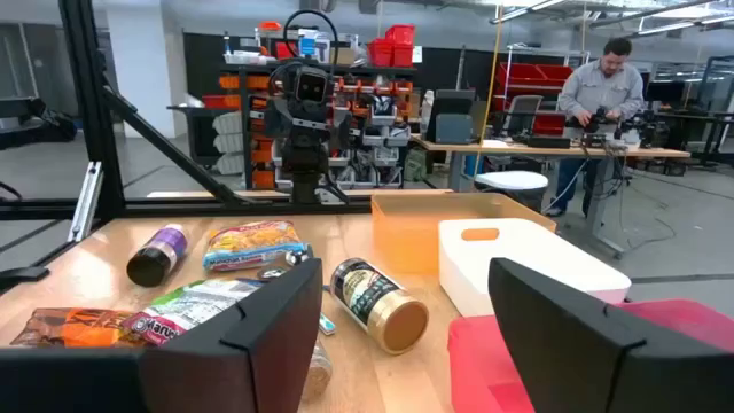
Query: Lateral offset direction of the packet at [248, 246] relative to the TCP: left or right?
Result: Left for the packet at [248, 246].
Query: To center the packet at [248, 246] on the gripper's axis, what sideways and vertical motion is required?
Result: The gripper should go 17.8 centimetres to the left and 17.2 centimetres down.
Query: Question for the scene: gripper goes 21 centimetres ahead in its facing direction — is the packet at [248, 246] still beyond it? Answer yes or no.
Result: Yes.
